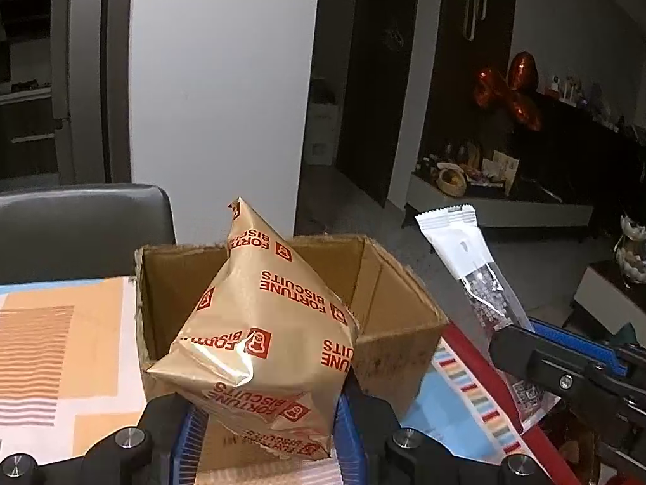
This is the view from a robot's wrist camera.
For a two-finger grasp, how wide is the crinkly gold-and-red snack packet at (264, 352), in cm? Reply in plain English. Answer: Side to side, the width of the crinkly gold-and-red snack packet at (264, 352) is about 4.4 cm.
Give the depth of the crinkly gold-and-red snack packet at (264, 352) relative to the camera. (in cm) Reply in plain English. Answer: The camera sees the crinkly gold-and-red snack packet at (264, 352) at a depth of 9.1 cm.
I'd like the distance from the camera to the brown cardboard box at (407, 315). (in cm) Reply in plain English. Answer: Along the camera's viewing axis, the brown cardboard box at (407, 315) is 33.8 cm out.
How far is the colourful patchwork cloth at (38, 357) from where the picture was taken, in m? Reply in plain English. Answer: From where the picture was taken, the colourful patchwork cloth at (38, 357) is about 0.405 m away.
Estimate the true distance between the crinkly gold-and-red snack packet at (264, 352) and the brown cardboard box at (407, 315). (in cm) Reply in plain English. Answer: The crinkly gold-and-red snack packet at (264, 352) and the brown cardboard box at (407, 315) sit about 28.0 cm from each other.
